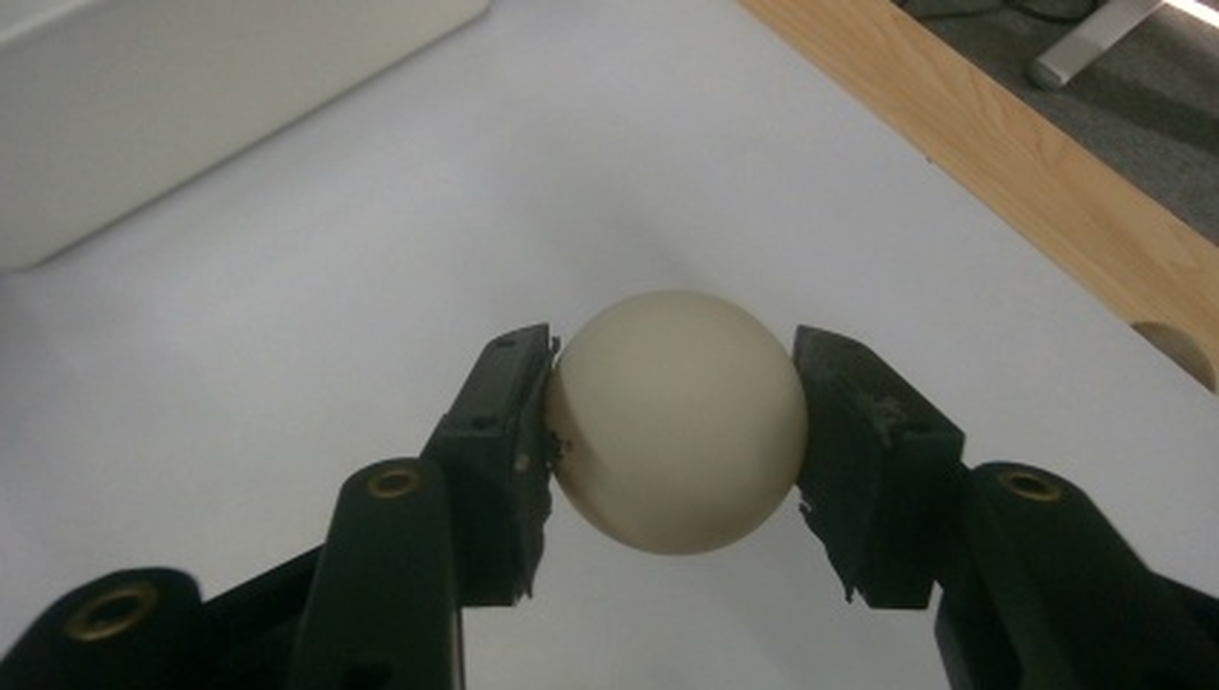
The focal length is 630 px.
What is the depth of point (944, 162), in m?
0.341
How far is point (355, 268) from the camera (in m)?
0.281
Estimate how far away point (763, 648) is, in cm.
23.7
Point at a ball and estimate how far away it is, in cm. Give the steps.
Location: (674, 395)
Edge pixels: (655, 295), (700, 550)
Size in pixels = √((700 - 655)² + (550 - 295)²) = 259 px
True size ≈ 3.8 cm
Distance from the camera = focal length · true size / size in pixels = 630 · 3.8 / 259 = 9.2 cm
